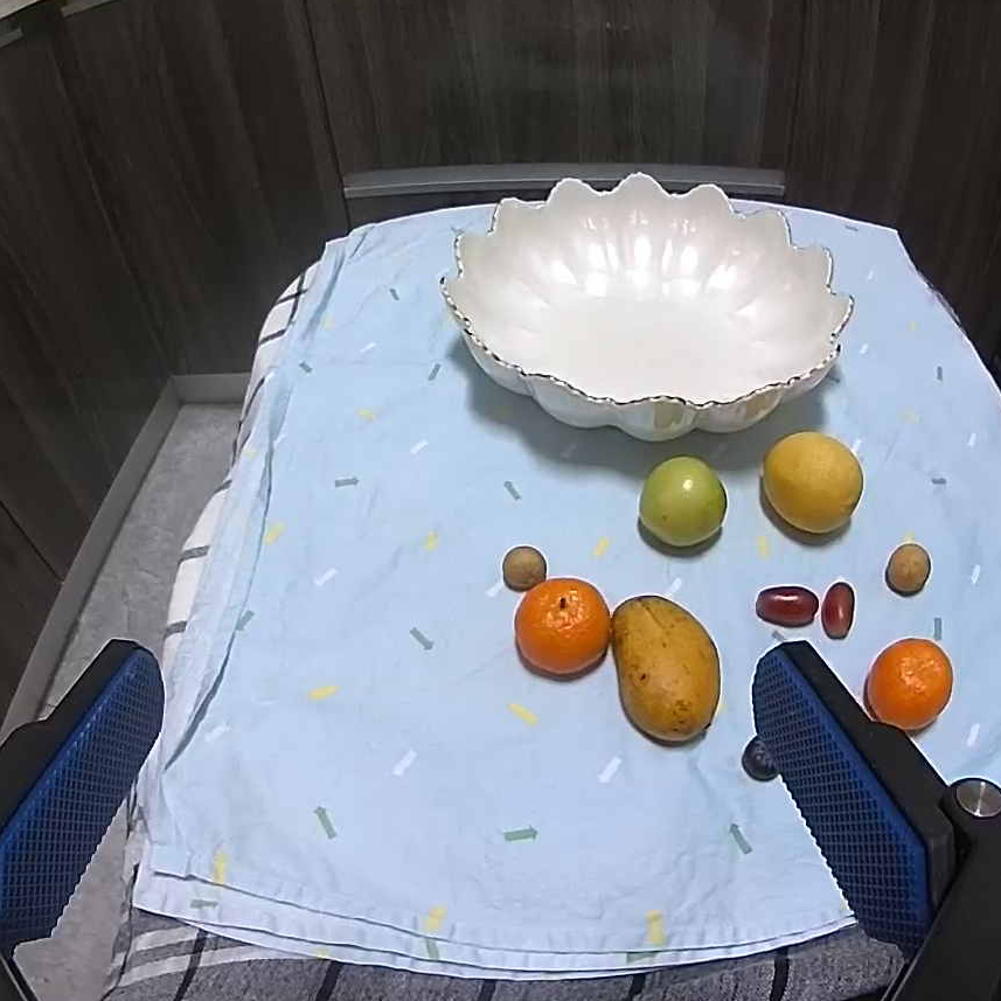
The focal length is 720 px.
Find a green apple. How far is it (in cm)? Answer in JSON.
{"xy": [683, 499], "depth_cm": 36.8}
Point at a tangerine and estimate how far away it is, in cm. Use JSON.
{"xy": [560, 620], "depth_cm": 32.8}
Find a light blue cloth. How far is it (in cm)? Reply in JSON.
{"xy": [365, 784], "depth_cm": 30.9}
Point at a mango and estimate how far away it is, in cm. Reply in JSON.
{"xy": [664, 647], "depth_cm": 31.2}
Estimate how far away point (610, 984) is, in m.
0.24
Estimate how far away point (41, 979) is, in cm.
56.9
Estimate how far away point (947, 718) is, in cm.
28.6
